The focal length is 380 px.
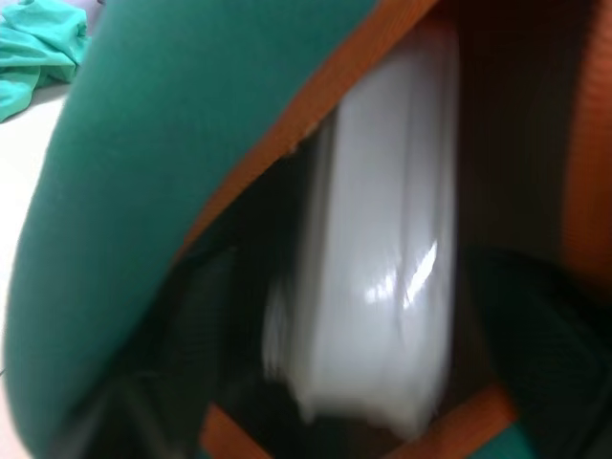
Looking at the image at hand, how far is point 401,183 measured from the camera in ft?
0.266

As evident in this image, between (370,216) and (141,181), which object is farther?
(370,216)

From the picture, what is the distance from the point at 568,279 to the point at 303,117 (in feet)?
0.192

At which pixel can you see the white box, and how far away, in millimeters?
(382,249), 79 millimeters

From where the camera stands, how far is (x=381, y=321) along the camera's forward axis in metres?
0.077

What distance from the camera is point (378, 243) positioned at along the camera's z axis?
7.9 centimetres

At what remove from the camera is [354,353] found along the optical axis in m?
0.077

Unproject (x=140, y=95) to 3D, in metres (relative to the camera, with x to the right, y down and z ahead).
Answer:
(-0.024, -0.020, 0.055)

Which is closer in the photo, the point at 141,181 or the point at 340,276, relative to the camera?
the point at 141,181

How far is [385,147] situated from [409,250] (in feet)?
0.074

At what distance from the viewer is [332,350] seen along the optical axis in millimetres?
76

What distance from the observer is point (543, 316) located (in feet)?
0.222

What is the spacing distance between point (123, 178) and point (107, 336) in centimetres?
2.6

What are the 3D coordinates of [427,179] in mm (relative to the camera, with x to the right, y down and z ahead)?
(26, -11, 82)

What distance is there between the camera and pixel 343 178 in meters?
0.078

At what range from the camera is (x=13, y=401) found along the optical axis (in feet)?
0.223

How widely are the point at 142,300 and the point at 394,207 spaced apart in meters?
0.052
